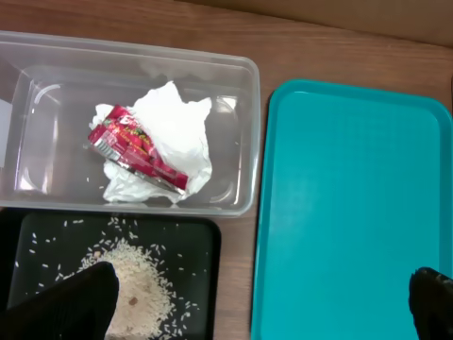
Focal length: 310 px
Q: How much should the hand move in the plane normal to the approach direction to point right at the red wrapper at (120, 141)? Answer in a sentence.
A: Go 18.0 centimetres left and 6.2 centimetres down.
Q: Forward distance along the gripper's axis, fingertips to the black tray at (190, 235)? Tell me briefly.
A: Something like 27.0 centimetres.
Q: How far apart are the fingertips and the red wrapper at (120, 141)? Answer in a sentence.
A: Distance is 34.3 centimetres.
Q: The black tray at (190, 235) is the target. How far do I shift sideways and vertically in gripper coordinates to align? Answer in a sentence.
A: Go 10.3 centimetres left and 19.4 centimetres down.
